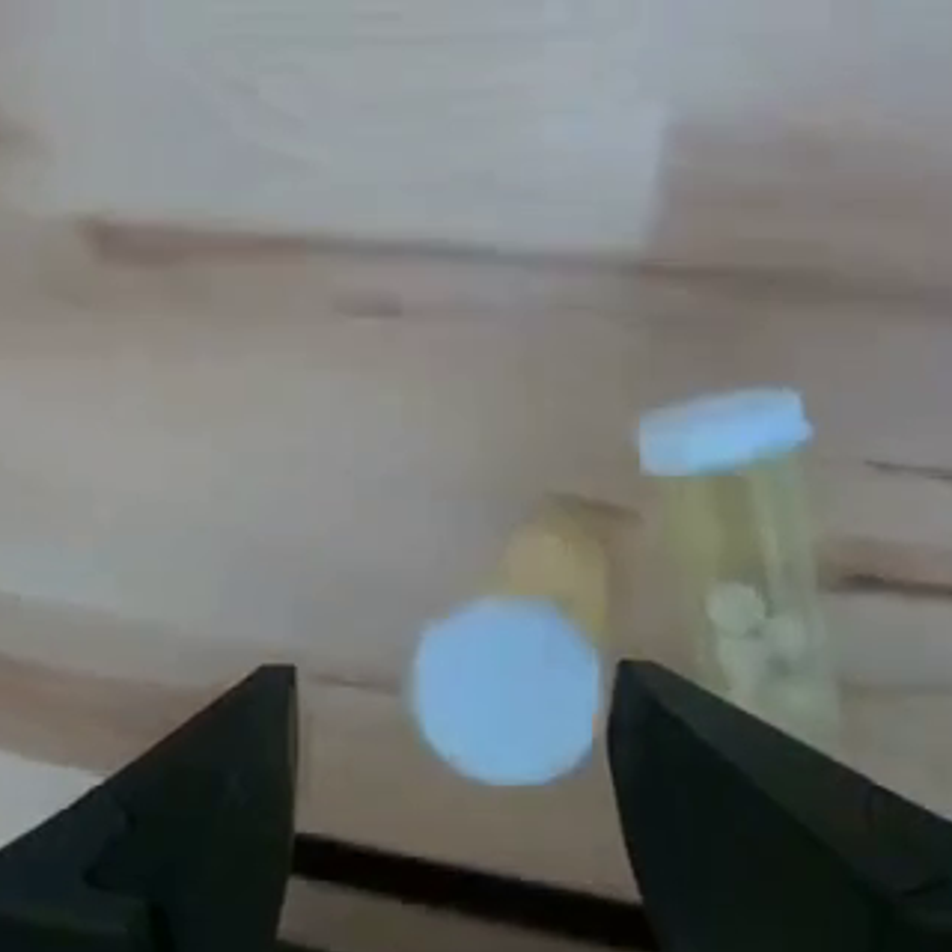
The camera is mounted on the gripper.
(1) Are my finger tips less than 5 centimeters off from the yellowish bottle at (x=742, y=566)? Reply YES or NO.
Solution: NO
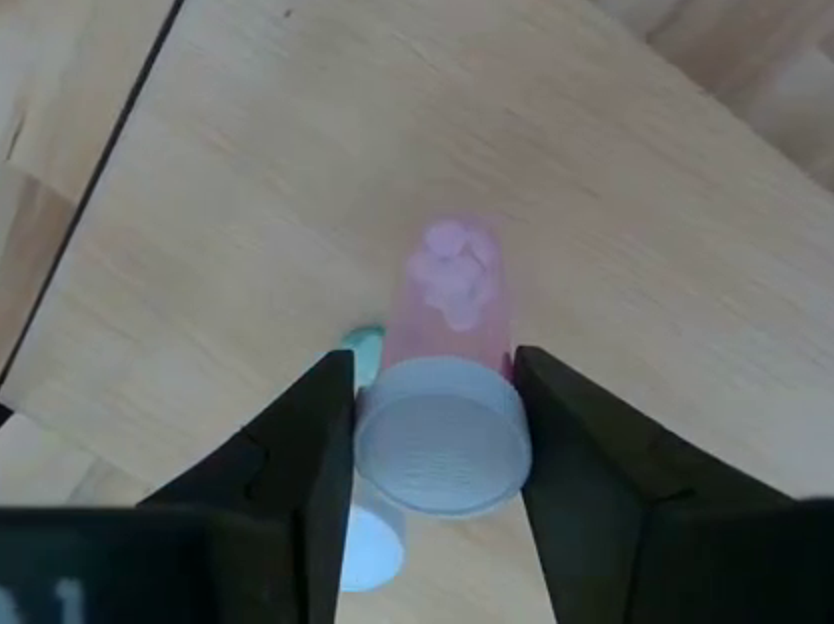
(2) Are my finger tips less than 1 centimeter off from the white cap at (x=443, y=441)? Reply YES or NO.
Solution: NO
